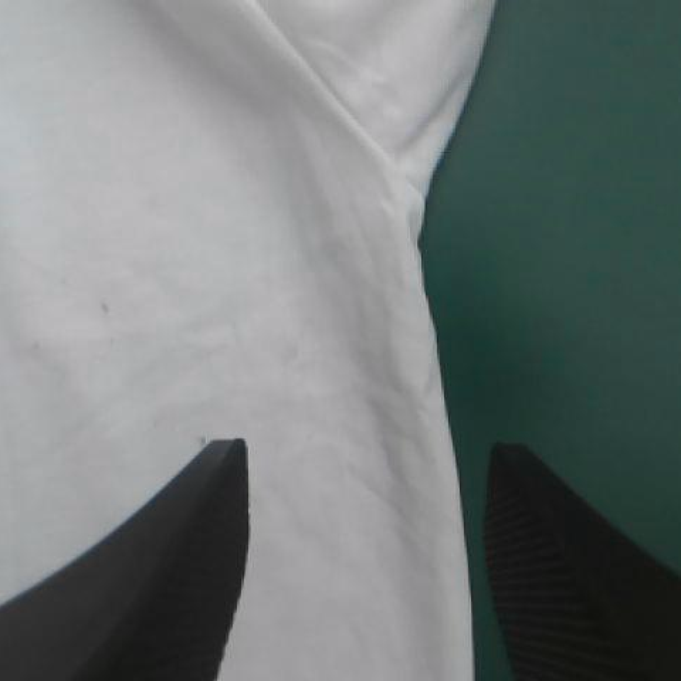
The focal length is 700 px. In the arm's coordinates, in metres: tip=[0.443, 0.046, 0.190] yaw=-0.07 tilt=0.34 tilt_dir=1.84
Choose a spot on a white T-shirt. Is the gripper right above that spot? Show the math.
White T-shirt: at (166, 195)
Going straight down, the gripper lands at: (399, 396)
Gap right in the picture: about -0.078 m
Gap up in the picture: about 0.063 m
Picture right, in the arm's axes = (cos(yaw), sin(yaw)) = (cos(-0.07), sin(-0.07)) = (0.998, -0.070)
Picture up, in the arm's axes = (-sin(yaw), cos(yaw)) = (0.070, 0.998)
Move = gap right * picture right + gap up * picture up = -0.078 * (0.998, -0.070) + 0.063 * (0.070, 0.998) = (-0.073, 0.068) m
New position = tip + move = (0.443, 0.046) + (-0.073, 0.068) = (0.370, 0.114) m
Distance to move = sqrt((-0.073)^2 + 0.068^2) = 0.100 m
Lined up (within 0.02 m)? 0.100 >= 0.02, so no
